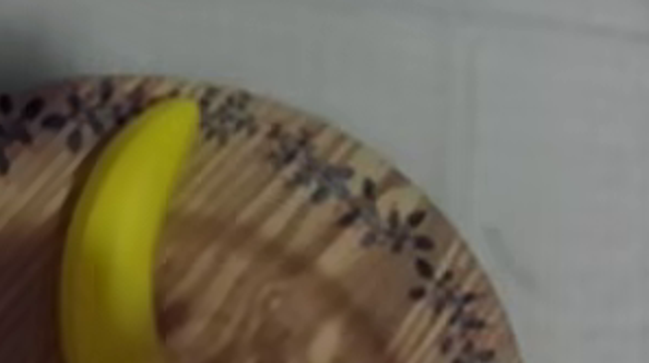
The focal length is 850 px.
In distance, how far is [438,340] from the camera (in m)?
0.351

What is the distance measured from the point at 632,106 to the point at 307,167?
18.0 centimetres

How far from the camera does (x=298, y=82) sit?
35.9cm

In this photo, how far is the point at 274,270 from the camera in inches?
13.44

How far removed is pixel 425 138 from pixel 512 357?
4.08 inches

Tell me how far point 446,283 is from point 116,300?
138 mm

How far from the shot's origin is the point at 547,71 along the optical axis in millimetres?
396

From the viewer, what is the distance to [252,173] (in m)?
0.339

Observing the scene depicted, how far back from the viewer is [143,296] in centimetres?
30.5

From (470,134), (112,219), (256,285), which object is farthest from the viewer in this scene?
(470,134)

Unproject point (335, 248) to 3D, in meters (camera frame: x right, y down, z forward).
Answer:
(0.005, 0.027, 0.345)

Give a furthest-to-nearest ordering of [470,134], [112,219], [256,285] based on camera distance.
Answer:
[470,134] > [256,285] > [112,219]

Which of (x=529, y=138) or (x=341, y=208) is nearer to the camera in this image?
(x=341, y=208)

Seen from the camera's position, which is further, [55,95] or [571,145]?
[571,145]

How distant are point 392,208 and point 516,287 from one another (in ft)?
0.248

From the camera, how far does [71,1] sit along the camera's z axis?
0.332 m

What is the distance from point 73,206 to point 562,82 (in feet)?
0.771

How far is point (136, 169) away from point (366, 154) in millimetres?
97

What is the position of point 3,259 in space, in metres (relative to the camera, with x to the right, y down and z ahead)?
(-0.123, 0.031, 0.310)

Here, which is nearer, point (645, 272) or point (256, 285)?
point (256, 285)

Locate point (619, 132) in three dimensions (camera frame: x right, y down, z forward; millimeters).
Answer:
(148, -23, 405)

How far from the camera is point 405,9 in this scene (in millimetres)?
378

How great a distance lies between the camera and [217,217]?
0.336 metres
